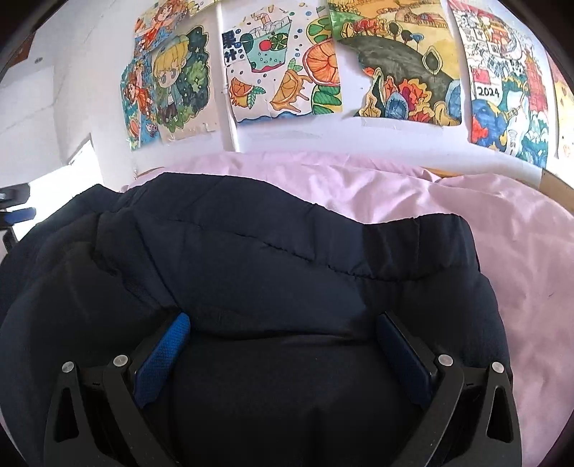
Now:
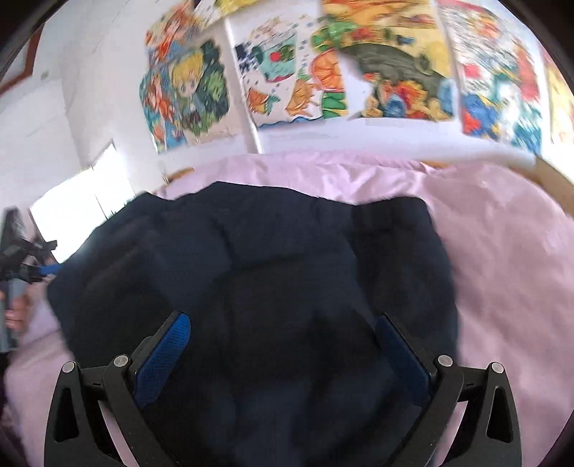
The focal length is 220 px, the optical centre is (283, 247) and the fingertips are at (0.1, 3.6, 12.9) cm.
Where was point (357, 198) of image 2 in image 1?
[353, 205]
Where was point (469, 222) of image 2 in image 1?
[492, 238]
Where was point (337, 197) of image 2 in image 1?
[327, 202]
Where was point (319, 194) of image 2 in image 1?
[309, 199]
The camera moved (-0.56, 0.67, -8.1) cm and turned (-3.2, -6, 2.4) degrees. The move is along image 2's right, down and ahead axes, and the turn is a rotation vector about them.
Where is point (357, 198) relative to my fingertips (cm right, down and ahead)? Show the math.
In image 1: (353, 205)
Lens distortion: too large to triangulate
Depth ≈ 33.6 cm
Right of the camera ≈ 11.9 cm
Down from the camera ≈ -8.0 cm
Offset = (right, down, depth) - fingertips = (11.9, -8.0, 33.6) - (0.1, 3.6, 12.9) = (11.8, -11.6, 20.7) cm
Would closing now pinch that exact spot? no
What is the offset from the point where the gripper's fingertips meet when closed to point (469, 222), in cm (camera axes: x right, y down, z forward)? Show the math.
In image 1: (492, 238)
Lens distortion: too large to triangulate
Depth ≈ 20.7 cm
Right of the camera ≈ 23.8 cm
Down from the camera ≈ -3.3 cm
Offset = (right, down, depth) - fingertips = (23.8, -3.3, 20.7) - (0.1, 3.6, 12.9) = (23.7, -6.9, 7.8) cm
Would closing now pinch that exact spot? no
